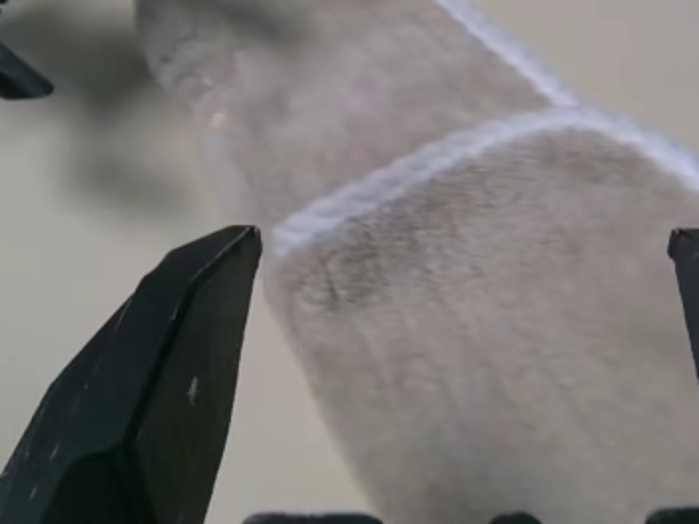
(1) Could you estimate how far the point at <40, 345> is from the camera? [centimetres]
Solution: around 27 cm
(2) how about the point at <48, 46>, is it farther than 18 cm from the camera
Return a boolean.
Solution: true
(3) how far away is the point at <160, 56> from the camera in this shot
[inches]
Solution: around 13 in
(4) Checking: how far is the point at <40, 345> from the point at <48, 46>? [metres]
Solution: around 0.17 m
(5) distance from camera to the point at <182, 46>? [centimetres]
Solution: around 34 cm
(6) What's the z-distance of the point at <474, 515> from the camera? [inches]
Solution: around 8 in
